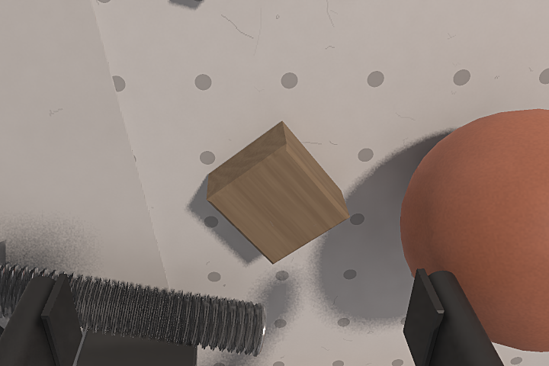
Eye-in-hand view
TCP-closest the ball or the block = The block.
the point at column 423, row 74 alignment move from the gripper's centerline = 56 millimeters to the right and 38 millimeters up.
hand-cam up/down offset from the tool axis to the point at column 371, row 60 = 42 millimeters up.
